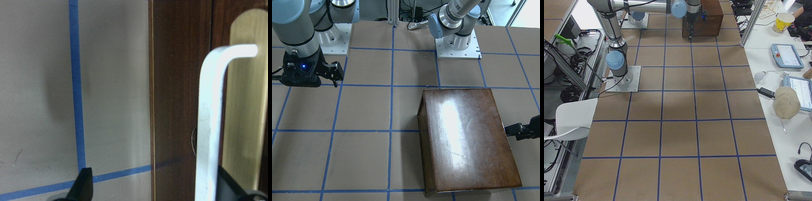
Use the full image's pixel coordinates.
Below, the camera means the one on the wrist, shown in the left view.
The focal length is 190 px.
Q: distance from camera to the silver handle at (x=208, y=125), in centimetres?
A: 11.8cm
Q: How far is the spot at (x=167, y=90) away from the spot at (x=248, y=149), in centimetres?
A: 11.6cm
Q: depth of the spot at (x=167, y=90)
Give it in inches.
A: 9.0in
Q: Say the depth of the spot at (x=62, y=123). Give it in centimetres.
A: 23.8cm
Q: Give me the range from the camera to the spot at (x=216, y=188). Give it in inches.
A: 5.2in
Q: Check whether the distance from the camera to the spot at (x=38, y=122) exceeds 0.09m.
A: yes
